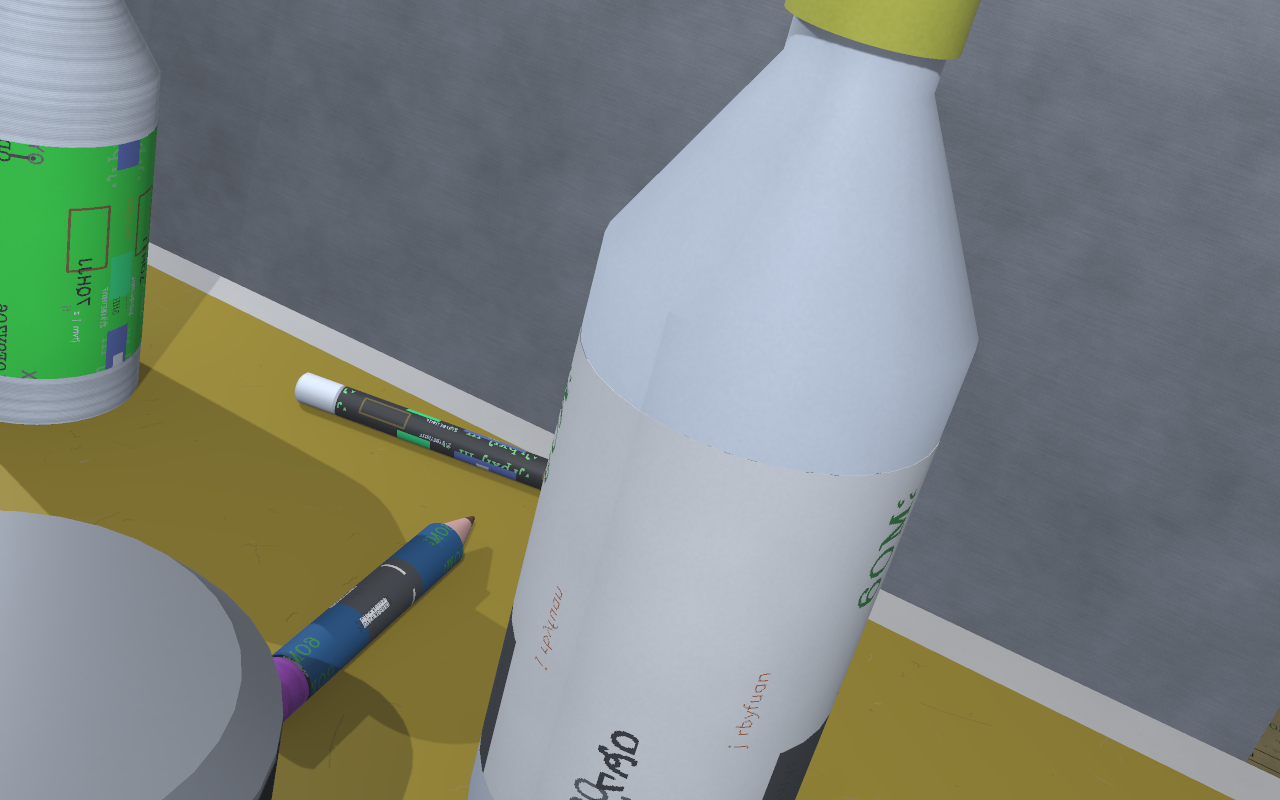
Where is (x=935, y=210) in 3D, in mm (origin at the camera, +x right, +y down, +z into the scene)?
(48, -31, 215)

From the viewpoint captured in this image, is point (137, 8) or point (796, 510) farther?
point (137, 8)

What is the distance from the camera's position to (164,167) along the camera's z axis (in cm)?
93.1

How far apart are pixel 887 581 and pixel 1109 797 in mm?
445

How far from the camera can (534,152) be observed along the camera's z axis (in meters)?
0.797

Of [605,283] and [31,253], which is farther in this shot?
[31,253]

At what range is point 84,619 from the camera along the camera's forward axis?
0.118 meters

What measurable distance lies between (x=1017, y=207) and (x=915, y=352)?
50.3 cm

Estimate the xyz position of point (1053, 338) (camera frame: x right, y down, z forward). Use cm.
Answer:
(21.9, -3.3, 69.7)

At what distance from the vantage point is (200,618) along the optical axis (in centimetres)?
12.2

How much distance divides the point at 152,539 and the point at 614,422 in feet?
0.565

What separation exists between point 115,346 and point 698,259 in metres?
0.232

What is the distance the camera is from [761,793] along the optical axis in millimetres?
256

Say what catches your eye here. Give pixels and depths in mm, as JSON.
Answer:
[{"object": "marker", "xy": [367, 611], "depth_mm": 319}]

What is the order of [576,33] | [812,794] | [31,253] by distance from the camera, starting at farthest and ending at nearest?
[576,33] → [31,253] → [812,794]

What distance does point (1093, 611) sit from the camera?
738mm

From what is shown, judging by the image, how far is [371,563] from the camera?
35.5 cm

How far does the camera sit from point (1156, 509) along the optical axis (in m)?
0.703
